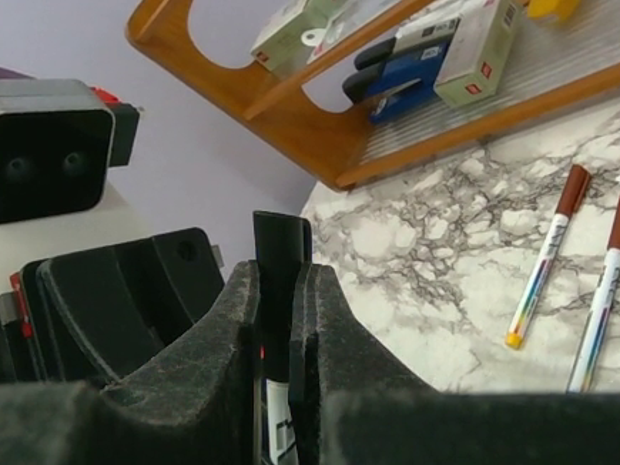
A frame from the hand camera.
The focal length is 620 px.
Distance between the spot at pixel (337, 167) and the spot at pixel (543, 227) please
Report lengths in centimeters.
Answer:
31.7cm.
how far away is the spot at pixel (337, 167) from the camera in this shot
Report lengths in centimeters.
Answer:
72.5cm.
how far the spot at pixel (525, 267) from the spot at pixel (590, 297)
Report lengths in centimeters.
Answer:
6.3cm.
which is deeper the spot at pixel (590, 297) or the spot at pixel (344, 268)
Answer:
The spot at pixel (344, 268).
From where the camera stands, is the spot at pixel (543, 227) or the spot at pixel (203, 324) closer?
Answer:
The spot at pixel (203, 324).
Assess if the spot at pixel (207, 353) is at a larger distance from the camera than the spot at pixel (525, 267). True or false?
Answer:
False.
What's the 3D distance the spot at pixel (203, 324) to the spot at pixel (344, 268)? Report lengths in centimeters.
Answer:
54.9cm.
